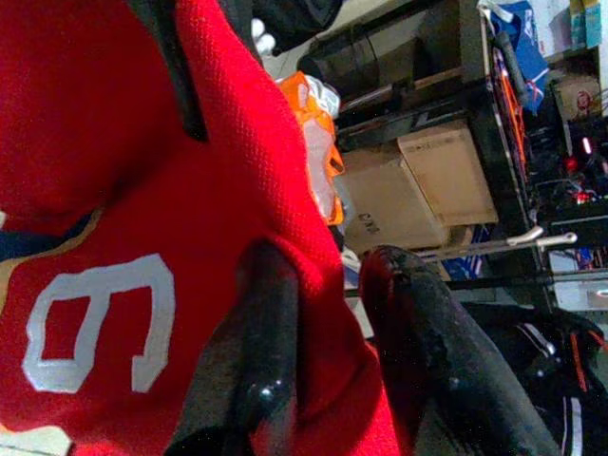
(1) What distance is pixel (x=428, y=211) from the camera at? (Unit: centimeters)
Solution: 125.7 cm
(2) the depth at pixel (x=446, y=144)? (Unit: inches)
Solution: 42.5 in
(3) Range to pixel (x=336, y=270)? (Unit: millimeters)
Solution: 88 mm
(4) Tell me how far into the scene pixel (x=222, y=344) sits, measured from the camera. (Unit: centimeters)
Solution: 6.4 cm
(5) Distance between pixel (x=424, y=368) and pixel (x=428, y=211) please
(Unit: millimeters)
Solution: 1261 mm
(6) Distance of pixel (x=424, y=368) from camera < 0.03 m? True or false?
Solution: false
